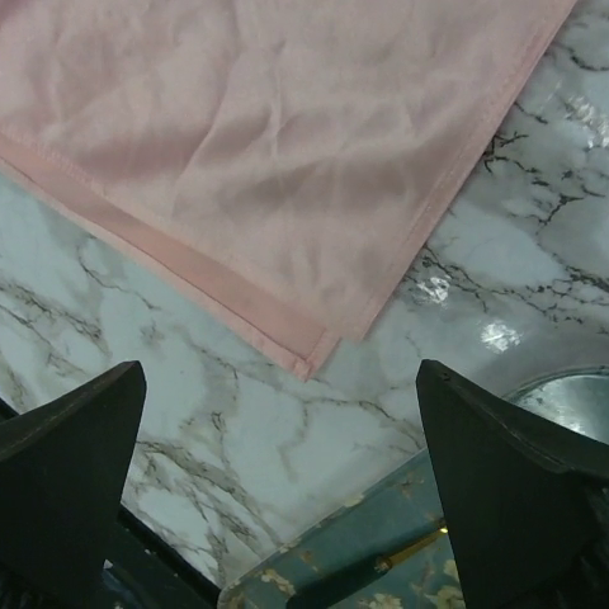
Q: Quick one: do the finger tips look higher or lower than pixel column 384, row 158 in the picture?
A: lower
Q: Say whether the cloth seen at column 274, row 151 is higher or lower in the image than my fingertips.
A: higher
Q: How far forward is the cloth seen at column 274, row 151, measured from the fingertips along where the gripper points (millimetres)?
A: 107
